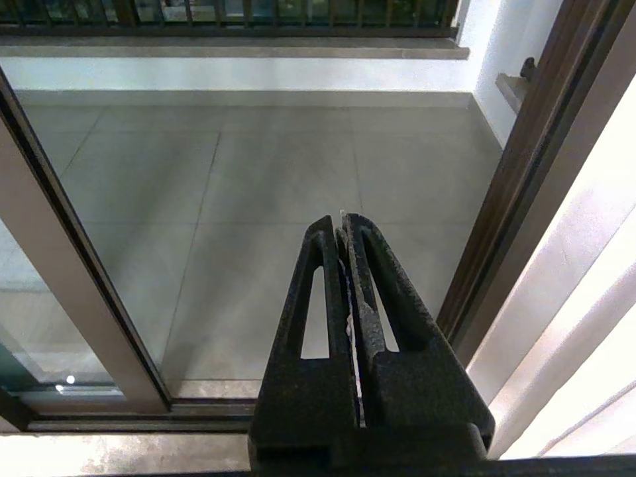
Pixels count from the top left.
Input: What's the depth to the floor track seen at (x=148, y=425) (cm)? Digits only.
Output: 106.0
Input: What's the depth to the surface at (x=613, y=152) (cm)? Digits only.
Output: 38.5
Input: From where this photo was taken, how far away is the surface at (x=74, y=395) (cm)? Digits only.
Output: 103.0
